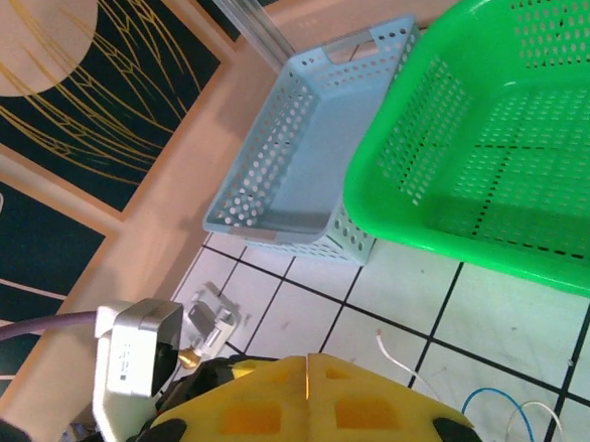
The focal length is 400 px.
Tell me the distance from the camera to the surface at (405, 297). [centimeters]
That's 36.8 cm.
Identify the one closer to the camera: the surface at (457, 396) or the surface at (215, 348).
The surface at (457, 396).
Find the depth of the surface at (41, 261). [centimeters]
Somewhere near 56.3 cm.
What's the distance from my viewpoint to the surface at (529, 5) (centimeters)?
I'd say 34.7 cm.
